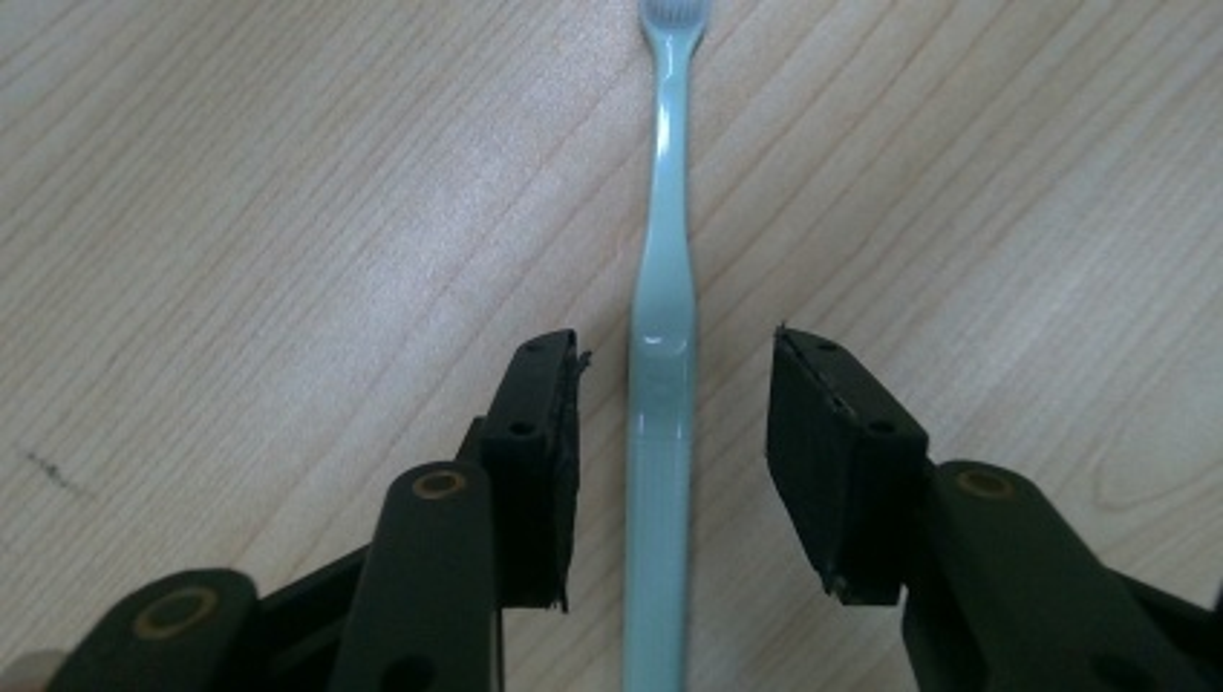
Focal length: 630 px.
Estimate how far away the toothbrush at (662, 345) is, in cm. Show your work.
True span: about 1.2 cm
Endpoints: (629, 344), (692, 346)
Span in the image = sqrt((692 - 629)^2 + (346 - 344)^2) = 63 px
Depth = focal length * true span / span in the image = 630 * 1.2 / 63 = 12.0 cm
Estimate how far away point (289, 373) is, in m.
0.127
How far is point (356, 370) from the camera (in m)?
0.126
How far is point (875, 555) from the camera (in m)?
0.074
